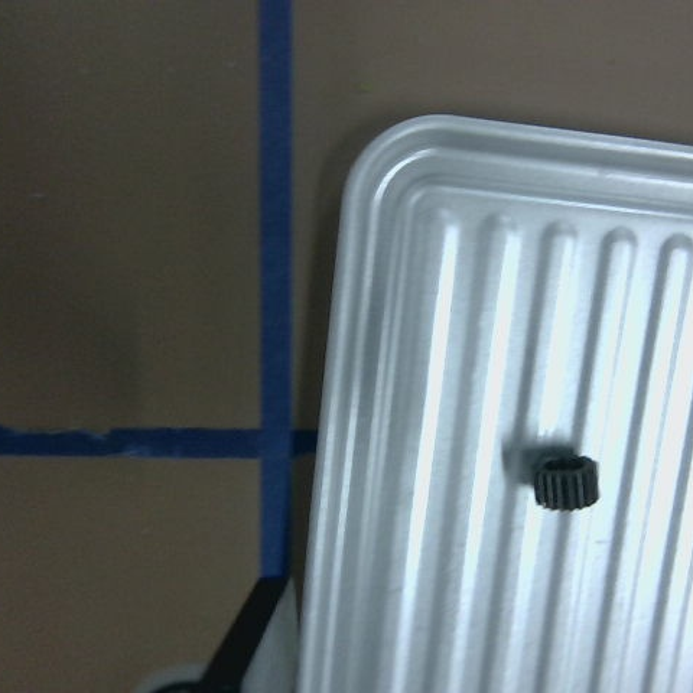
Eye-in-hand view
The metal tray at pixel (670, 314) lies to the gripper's right.
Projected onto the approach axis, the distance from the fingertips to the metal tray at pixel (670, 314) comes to 8 cm.
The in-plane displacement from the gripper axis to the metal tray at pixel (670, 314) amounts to 7 cm right and 6 cm up.
